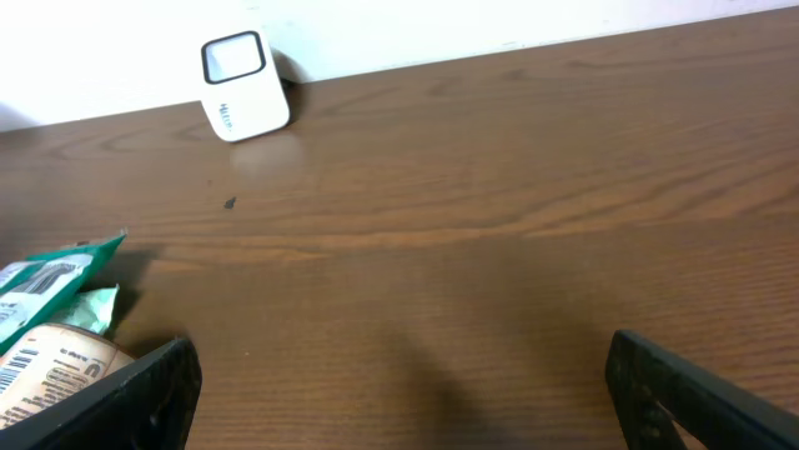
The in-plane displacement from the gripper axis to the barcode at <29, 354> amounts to 0.176 meters left and 0.066 meters down.
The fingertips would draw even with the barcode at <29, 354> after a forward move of 0.076 meters.
